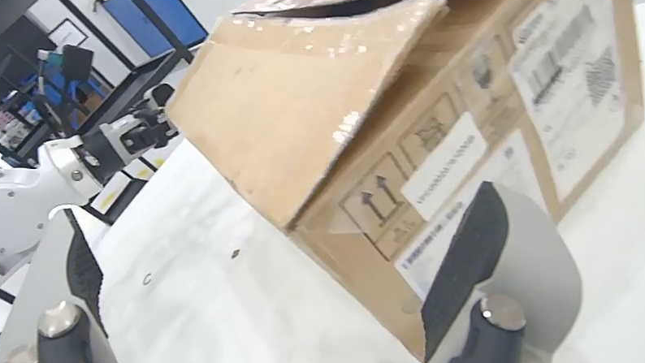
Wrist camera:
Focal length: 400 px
Compute the real length of the white shipping label at pixel [439, 177]. Reply in plain English. Lengthwise, the white shipping label at pixel [439, 177] comes in at around 2.1 inches.
What depth does the camera see the white shipping label at pixel [439, 177] at? Reply in plain English. Measured from the camera, the white shipping label at pixel [439, 177] is 7.8 inches away.
